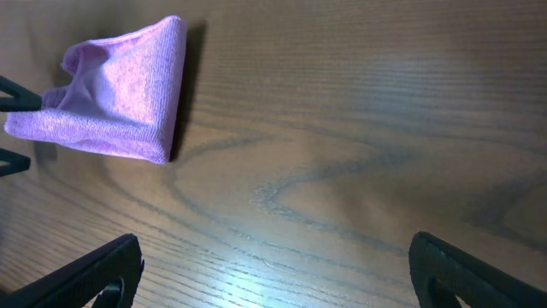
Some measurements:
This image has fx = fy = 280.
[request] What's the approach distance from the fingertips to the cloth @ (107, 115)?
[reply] 17.4cm
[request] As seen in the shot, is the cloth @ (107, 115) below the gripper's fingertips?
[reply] no
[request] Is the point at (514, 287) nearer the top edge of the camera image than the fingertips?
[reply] no
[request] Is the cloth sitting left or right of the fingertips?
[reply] left
